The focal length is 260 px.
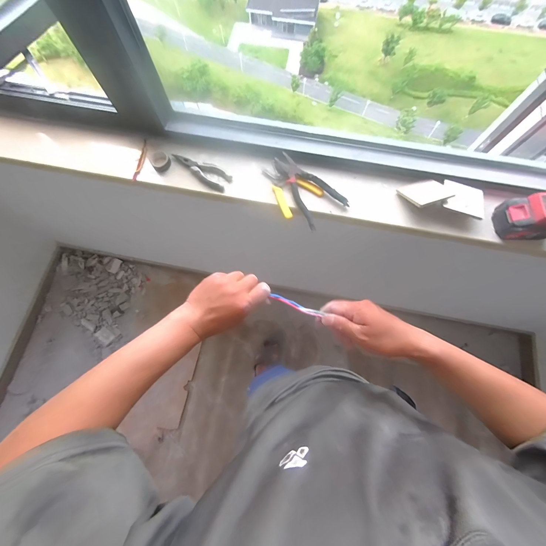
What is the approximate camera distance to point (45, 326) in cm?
136.5

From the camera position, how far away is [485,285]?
1.321 meters

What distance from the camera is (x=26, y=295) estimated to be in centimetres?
134.5

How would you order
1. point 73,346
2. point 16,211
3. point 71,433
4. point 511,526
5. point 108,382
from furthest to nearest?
point 73,346 → point 16,211 → point 108,382 → point 71,433 → point 511,526

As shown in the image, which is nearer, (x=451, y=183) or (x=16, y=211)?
(x=451, y=183)

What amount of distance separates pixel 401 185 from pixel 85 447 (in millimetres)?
702

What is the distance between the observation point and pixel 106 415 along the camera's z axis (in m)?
0.281

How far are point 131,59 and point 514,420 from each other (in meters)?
0.819

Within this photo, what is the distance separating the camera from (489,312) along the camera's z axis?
1.371m

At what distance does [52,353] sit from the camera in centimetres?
130.5

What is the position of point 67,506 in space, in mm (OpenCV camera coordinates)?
(-160, 182, 200)

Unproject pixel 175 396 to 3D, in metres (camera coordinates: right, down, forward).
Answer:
(-0.493, 0.628, 1.304)

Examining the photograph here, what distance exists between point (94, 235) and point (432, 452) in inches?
68.17

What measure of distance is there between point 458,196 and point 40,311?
189.5 cm

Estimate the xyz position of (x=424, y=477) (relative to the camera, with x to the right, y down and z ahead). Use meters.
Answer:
(0.131, 0.177, 0.223)

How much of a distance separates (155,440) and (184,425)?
0.469 feet

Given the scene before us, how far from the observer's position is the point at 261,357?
4.472 ft

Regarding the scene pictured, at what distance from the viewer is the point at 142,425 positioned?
1.254 m

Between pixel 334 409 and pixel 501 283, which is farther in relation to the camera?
pixel 501 283

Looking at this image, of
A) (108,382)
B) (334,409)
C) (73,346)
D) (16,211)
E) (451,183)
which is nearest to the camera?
(108,382)

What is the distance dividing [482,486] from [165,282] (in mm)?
1545

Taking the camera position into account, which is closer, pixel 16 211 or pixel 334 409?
pixel 334 409

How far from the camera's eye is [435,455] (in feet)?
0.836
